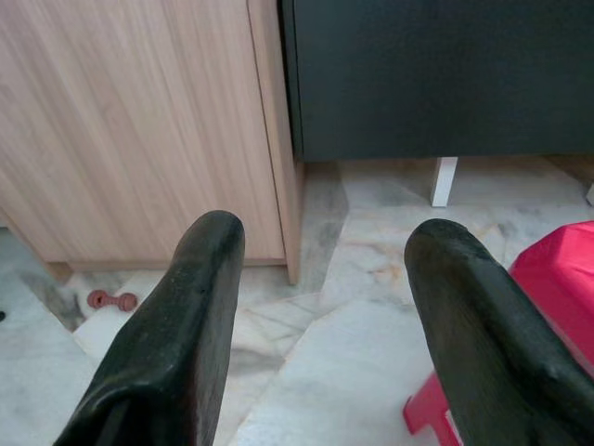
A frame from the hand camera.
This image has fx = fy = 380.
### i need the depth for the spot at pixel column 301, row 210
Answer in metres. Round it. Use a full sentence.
The picture puts the spot at pixel column 301, row 210 at a depth of 0.92 m.

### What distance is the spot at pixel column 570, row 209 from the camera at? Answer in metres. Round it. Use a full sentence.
The spot at pixel column 570, row 209 lies at roughly 0.94 m from the camera.

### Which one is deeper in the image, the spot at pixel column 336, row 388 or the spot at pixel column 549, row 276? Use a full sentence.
Seen from the camera, of the spot at pixel column 549, row 276 and the spot at pixel column 336, row 388 the further one is the spot at pixel column 336, row 388.

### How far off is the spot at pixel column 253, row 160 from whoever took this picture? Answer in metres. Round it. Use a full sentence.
The z-distance from the camera to the spot at pixel column 253, row 160 is 0.60 m.

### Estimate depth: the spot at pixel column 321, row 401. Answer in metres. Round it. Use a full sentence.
From the viewpoint of this photo, the spot at pixel column 321, row 401 is 0.64 m away.

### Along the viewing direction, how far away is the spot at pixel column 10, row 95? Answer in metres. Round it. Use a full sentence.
Measured from the camera, the spot at pixel column 10, row 95 is 0.54 m away.

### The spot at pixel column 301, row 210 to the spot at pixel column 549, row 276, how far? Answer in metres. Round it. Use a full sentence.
The 3D distance between the spot at pixel column 301, row 210 and the spot at pixel column 549, row 276 comes to 0.68 m.

